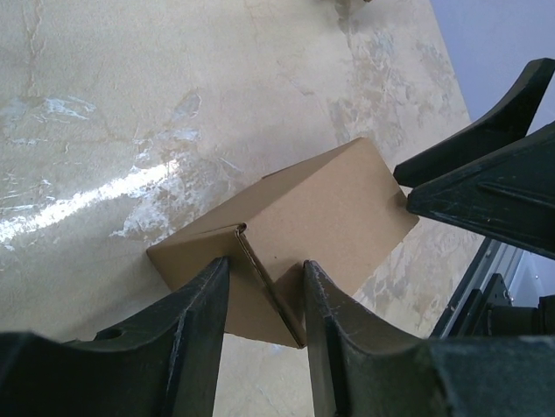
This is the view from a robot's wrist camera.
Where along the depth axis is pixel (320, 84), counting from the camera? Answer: 34.4 cm.
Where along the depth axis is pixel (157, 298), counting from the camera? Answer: 20.8 cm.
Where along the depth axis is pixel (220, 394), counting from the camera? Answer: 22.3 cm.
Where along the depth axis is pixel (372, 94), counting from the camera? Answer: 40.5 cm.
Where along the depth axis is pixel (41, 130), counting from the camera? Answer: 18.4 cm.
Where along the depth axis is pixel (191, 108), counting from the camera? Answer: 24.4 cm.
